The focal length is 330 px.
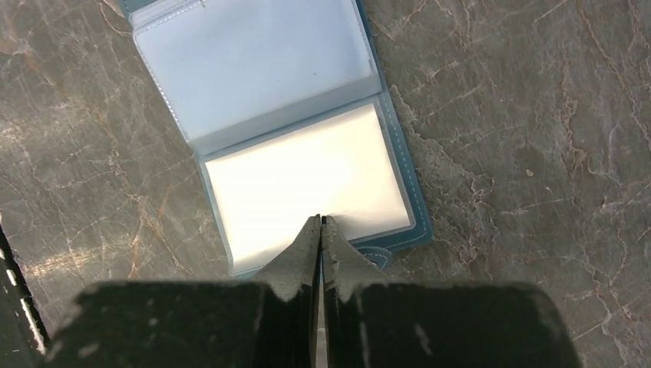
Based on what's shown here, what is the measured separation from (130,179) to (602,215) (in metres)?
0.24

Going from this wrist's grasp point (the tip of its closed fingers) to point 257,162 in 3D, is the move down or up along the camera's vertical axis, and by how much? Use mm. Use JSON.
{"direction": "up", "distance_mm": 28}

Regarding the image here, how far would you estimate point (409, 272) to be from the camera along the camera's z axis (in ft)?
0.57

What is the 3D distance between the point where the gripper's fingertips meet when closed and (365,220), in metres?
0.02

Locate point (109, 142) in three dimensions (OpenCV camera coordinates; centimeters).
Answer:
(-11.9, -2.4, 18.2)

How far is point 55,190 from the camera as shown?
0.19 meters

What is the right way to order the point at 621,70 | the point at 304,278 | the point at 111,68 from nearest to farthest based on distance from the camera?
the point at 304,278, the point at 621,70, the point at 111,68

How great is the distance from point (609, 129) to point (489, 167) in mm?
54

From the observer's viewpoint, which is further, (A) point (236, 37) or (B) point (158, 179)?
(B) point (158, 179)

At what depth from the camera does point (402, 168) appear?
0.515 feet

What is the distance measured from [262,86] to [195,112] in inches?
1.42

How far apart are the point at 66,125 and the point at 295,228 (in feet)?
0.47

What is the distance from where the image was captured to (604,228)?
15.7 cm

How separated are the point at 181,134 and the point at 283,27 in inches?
3.05

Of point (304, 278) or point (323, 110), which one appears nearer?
point (304, 278)

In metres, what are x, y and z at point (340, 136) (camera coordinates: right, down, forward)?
(0.008, -0.023, 0.159)

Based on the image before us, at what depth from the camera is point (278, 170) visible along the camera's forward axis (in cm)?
16.5

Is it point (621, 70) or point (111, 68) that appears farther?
point (111, 68)

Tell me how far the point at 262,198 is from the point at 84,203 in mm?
110

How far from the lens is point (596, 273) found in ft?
0.53

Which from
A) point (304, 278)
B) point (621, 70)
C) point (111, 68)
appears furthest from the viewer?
point (111, 68)

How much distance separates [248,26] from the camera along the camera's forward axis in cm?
14.8

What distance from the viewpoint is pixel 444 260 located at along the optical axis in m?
0.17

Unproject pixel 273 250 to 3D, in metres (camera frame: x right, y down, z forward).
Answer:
(-0.026, 0.034, 0.173)

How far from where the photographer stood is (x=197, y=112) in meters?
0.16

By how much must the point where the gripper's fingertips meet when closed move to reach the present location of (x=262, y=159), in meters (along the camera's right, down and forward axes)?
(-0.029, -0.029, 0.017)

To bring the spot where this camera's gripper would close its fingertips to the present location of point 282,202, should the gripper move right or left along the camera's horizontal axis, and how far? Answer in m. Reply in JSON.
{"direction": "left", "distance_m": 0.019}
